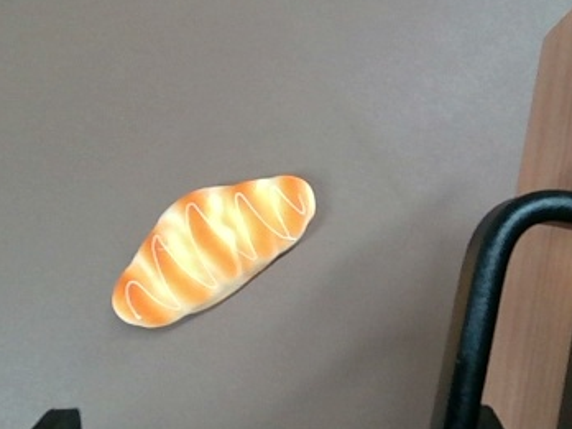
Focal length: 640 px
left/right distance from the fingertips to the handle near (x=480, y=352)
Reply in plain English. Relative to the jaws, the side-to-side position of the handle near (x=480, y=352) is 0.047 m to the right.
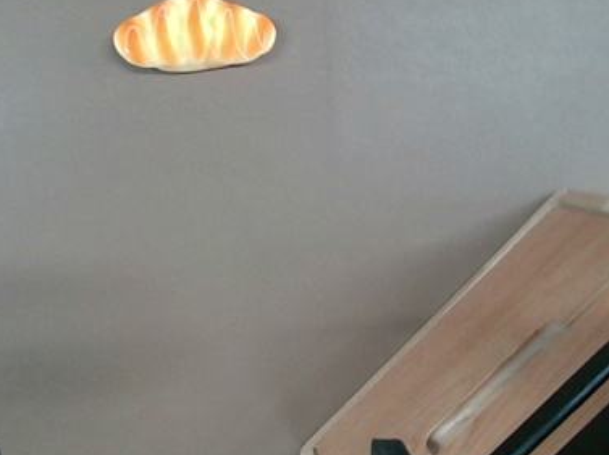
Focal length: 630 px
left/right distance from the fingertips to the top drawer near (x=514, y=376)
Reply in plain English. Relative to the jaws, the side-to-side position of the top drawer near (x=514, y=376) is 0.200 m to the right.
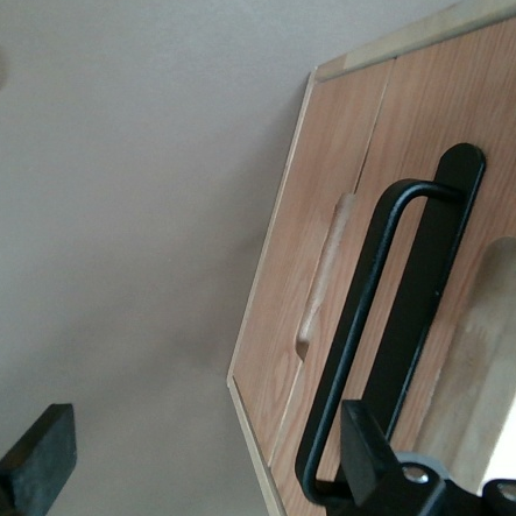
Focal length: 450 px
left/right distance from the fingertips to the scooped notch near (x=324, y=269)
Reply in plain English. Relative to the jaws, the side-to-side position of the scooped notch near (x=324, y=269) is 0.074 m to the right.
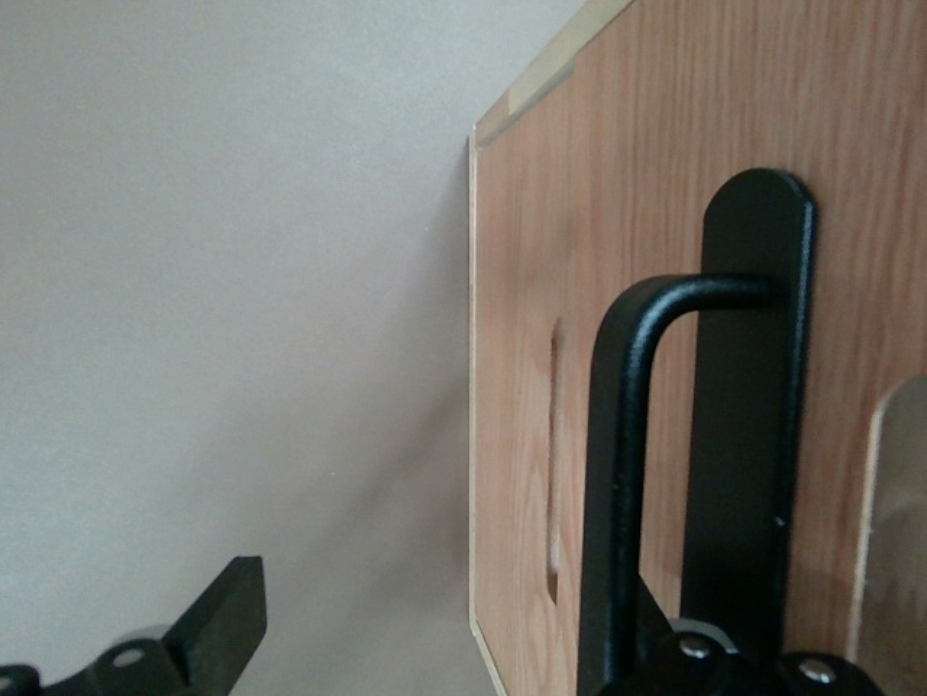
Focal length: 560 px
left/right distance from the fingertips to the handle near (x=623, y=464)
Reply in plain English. Relative to the jaws, the side-to-side position of the handle near (x=623, y=464) is 0.041 m to the right.
